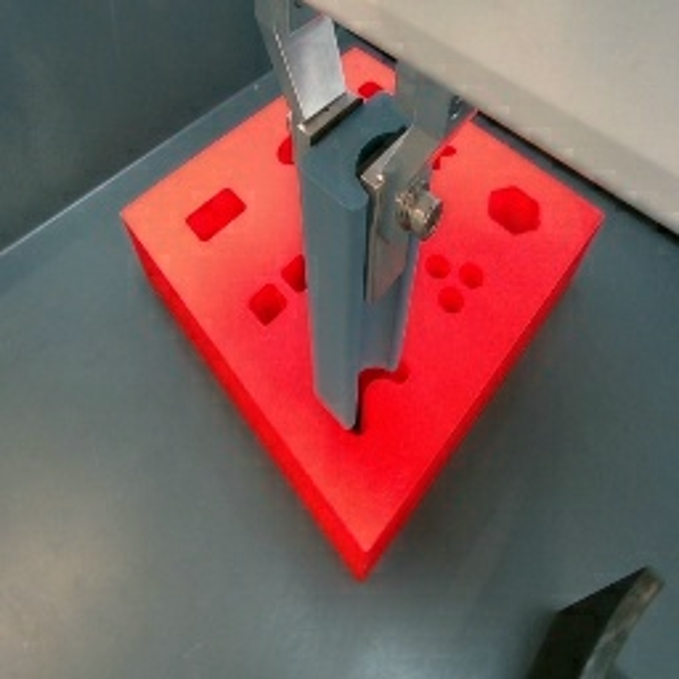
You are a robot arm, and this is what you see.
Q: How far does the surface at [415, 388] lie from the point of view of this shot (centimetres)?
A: Close to 21.3 centimetres.
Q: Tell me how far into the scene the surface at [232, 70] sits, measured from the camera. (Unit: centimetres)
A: Roughly 40.9 centimetres from the viewpoint.
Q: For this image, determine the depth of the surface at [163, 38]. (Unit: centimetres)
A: The depth is 35.5 centimetres.
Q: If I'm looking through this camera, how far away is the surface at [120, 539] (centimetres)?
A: 22.9 centimetres from the camera.
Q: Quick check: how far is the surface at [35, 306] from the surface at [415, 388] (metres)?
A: My estimate is 0.279 metres.
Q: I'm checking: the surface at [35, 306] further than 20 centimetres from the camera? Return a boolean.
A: True
